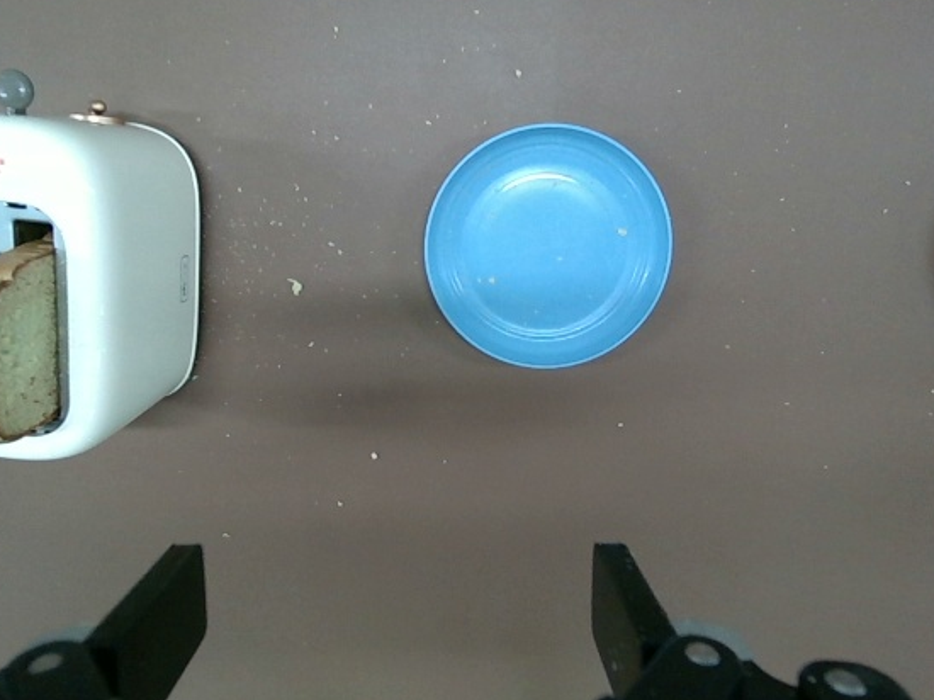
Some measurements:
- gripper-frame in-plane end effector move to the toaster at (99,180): 19.9 centimeters to the left, 11.9 centimeters up
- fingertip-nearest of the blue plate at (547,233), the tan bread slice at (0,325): The tan bread slice
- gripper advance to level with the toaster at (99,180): 24.5 centimeters
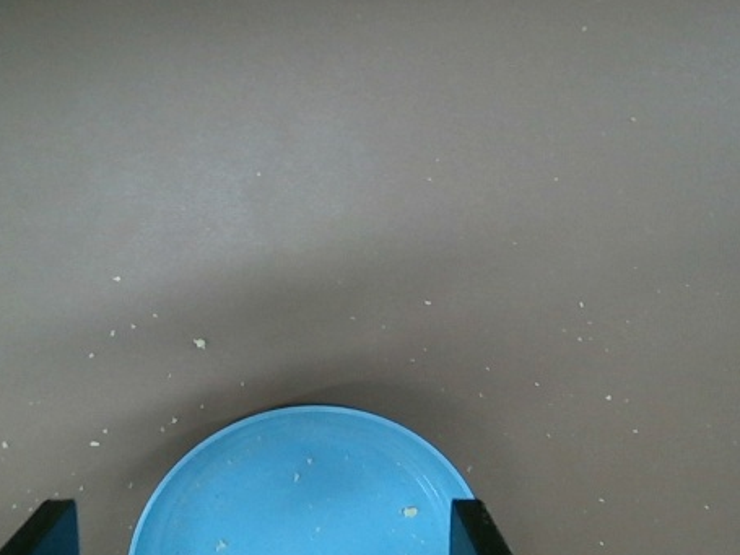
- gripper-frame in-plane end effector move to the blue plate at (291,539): 0.2 centimeters to the right, 10.4 centimeters down
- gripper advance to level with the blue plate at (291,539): 18.2 centimeters
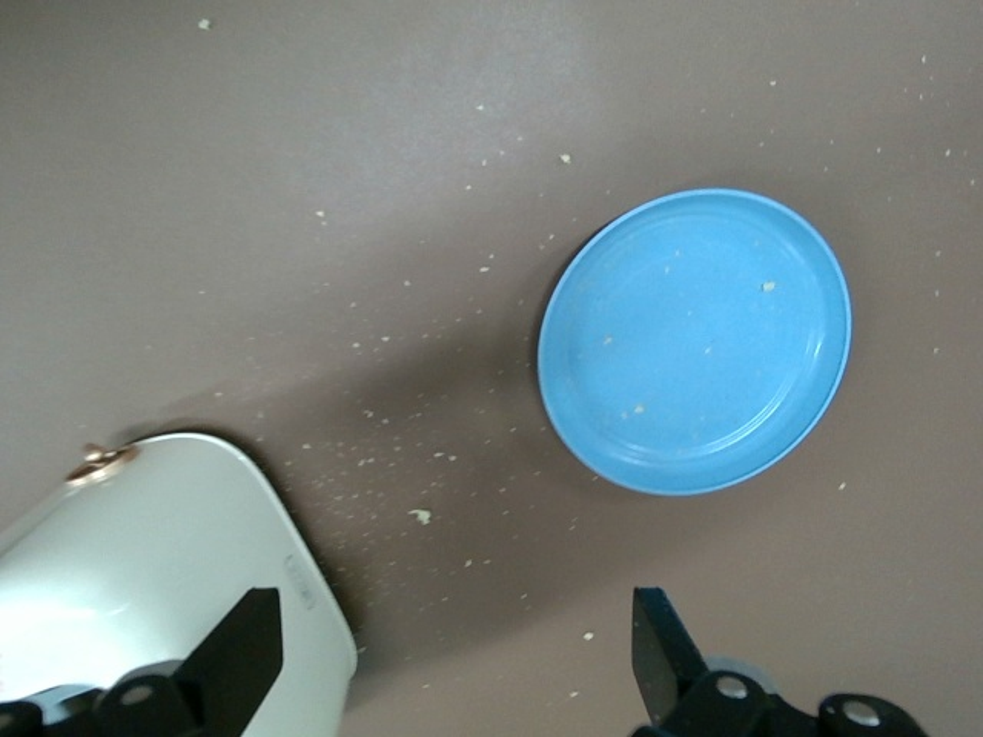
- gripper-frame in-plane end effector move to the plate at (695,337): 13.9 centimeters to the right, 6.7 centimeters up
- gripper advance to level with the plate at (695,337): 23.0 centimeters
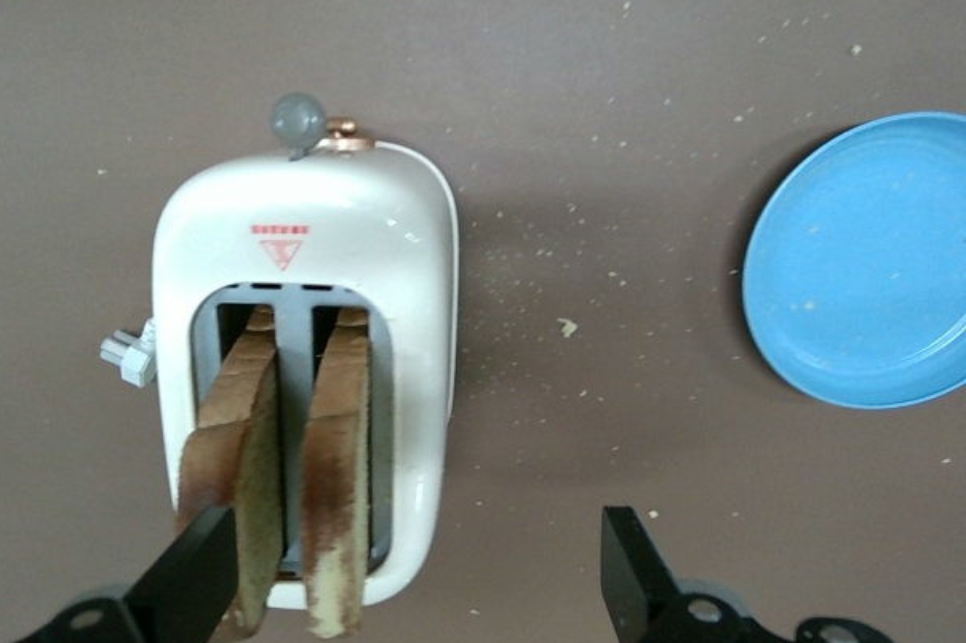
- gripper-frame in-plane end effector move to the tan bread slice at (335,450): 3.2 centimeters to the left, 0.2 centimeters up
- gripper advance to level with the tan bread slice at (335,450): 4.7 centimeters
